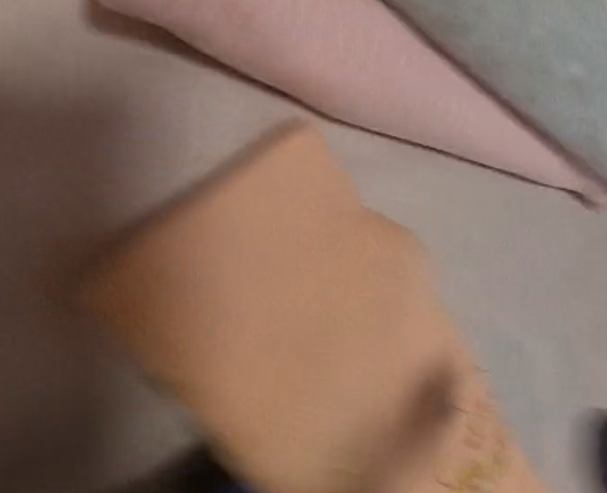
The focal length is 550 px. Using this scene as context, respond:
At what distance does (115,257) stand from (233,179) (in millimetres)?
32

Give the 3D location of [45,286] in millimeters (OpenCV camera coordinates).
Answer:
(-49, 6, 94)

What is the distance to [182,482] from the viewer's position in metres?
0.103

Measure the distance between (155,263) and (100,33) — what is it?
0.051 meters

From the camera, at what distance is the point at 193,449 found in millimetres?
106

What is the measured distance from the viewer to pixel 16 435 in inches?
3.33

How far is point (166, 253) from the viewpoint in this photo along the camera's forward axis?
107 mm

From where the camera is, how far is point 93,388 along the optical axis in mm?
97

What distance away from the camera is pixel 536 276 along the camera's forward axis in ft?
0.667

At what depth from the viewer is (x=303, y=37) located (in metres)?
0.123

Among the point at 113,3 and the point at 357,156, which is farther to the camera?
the point at 357,156

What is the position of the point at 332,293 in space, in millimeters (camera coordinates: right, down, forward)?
(7, 11, 132)

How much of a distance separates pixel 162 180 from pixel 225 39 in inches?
1.31

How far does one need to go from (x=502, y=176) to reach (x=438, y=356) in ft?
0.274

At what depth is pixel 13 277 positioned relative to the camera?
91 millimetres

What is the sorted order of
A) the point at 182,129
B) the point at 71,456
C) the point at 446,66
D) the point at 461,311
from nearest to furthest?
the point at 71,456
the point at 182,129
the point at 446,66
the point at 461,311

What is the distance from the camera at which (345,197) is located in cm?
14.1

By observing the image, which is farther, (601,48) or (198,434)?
(601,48)

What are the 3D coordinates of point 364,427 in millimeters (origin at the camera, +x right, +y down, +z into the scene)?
(14, 45, 130)

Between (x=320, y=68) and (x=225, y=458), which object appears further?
(x=320, y=68)

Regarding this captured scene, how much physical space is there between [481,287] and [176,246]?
4.40 inches

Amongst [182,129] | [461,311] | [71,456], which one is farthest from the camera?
[461,311]
